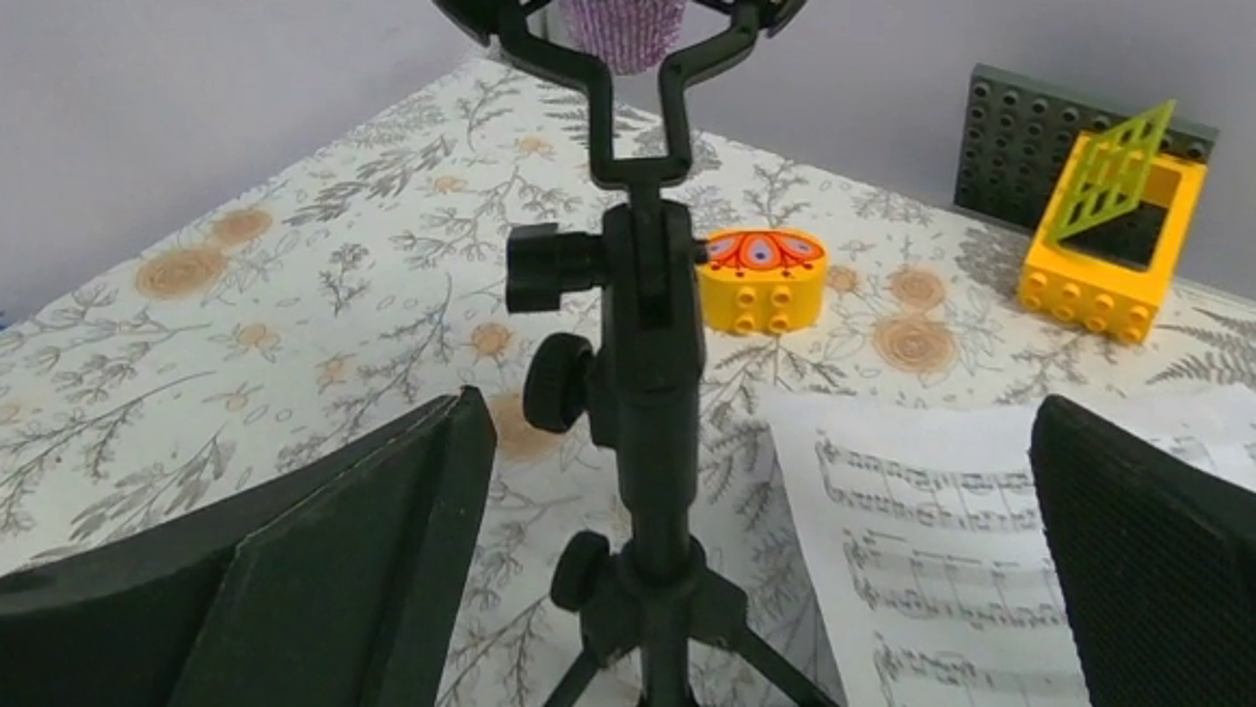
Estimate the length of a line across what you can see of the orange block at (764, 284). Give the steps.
Actual size ≈ 4.9 cm
Opposite edges: (764, 228), (764, 331)
Apparent size = 331 - 228 = 103 px
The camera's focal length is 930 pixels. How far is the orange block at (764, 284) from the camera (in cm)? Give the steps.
Distance from the camera = focal length · actual size / apparent size = 930 · 4.9 / 103 = 44.2 cm
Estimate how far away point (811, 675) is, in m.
0.313
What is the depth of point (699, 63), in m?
0.176
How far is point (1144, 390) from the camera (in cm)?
42.4
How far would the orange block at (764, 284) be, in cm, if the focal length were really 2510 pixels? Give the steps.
Distance from the camera = focal length · actual size / apparent size = 2510 · 4.9 / 103 = 119.4 cm
